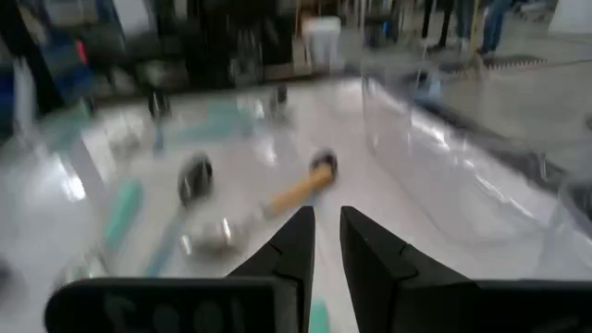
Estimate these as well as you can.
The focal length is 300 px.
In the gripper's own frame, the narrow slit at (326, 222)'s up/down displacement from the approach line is 10 centimeters down.
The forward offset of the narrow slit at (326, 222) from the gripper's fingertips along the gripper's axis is 17 centimeters.
